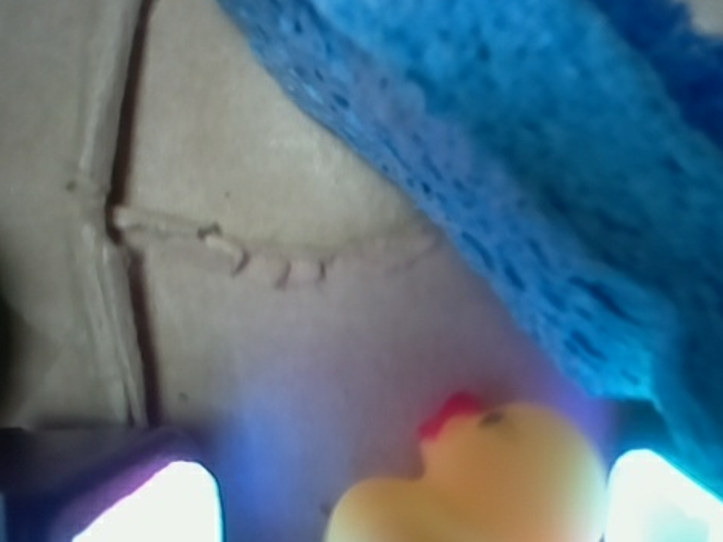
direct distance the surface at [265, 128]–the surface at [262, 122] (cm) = 0.1
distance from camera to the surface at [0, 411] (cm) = 7.4
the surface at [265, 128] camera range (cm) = 6.5
